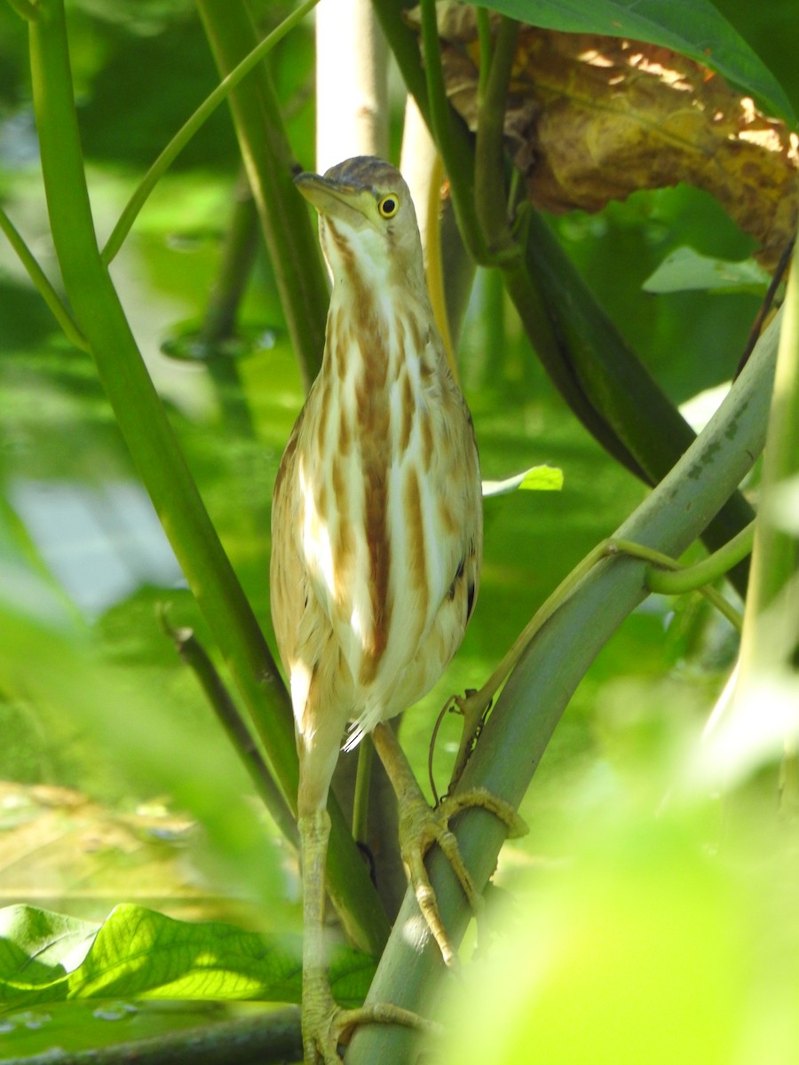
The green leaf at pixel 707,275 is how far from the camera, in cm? 56.7
